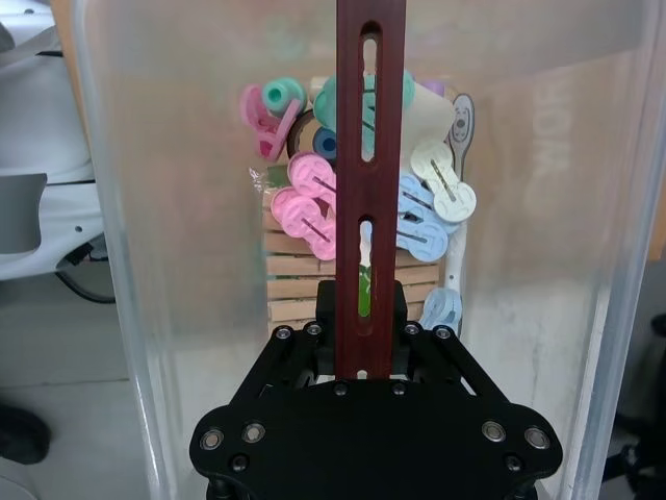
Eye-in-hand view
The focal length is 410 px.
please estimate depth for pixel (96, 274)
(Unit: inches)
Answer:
37.4 in
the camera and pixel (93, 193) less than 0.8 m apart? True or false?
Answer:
True
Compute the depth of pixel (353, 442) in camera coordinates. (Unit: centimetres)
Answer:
10.8 cm
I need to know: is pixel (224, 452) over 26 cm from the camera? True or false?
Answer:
False
